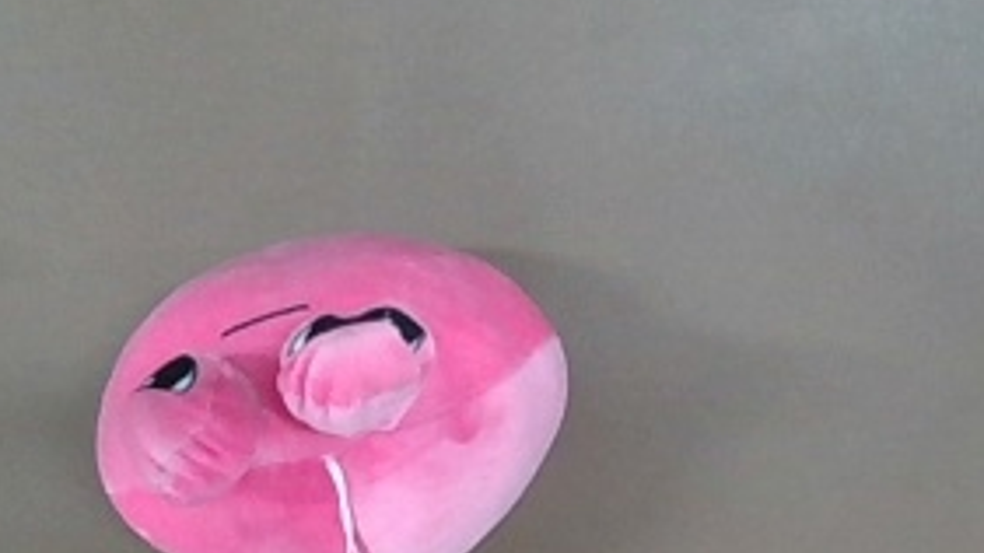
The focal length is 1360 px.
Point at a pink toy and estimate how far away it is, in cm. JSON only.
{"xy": [330, 411], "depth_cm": 44.2}
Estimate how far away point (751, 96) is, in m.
0.599
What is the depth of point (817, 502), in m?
0.634
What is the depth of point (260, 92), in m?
0.606
